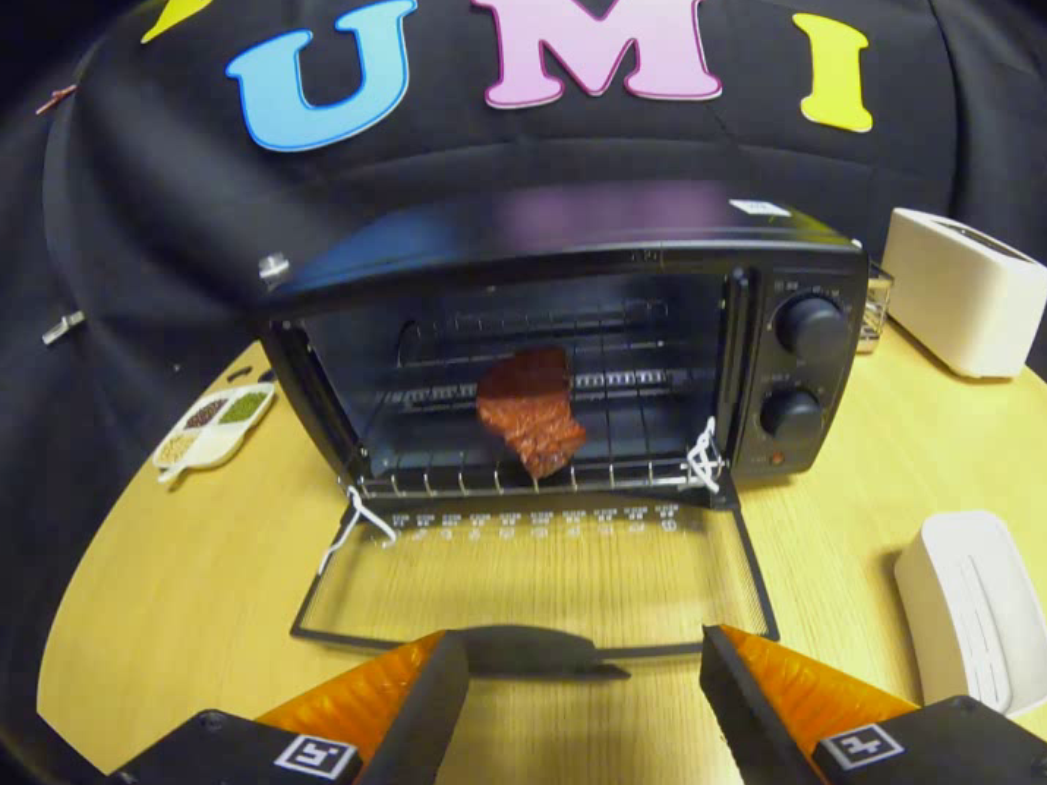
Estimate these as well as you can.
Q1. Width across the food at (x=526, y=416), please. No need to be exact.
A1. 49 millimetres.

